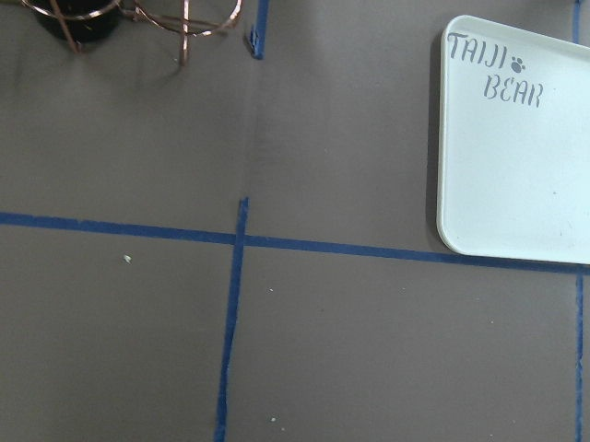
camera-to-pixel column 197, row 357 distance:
36.9 cm.
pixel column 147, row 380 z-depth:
35.6 cm.
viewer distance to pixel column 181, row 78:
38.8 cm.
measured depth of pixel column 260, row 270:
39.2 cm.
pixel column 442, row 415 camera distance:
43.0 cm.
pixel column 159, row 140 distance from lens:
37.7 cm.
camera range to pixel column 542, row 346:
47.2 cm.
